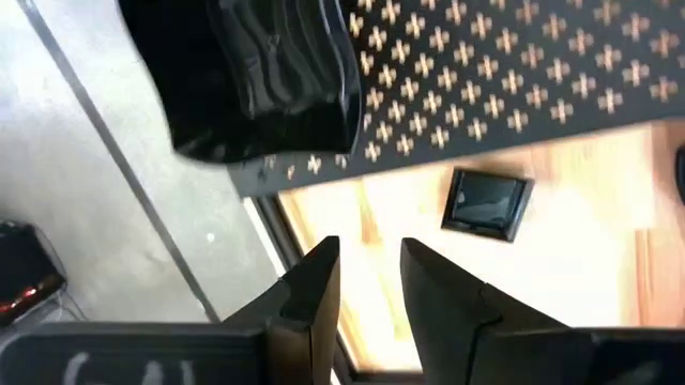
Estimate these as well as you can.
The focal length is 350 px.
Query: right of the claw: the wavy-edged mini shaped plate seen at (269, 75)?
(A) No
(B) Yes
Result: A
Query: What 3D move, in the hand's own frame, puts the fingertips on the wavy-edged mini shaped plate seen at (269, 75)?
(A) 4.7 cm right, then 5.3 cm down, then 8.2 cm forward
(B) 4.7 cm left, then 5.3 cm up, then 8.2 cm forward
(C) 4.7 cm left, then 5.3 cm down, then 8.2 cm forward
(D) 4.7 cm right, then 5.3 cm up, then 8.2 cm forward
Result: B
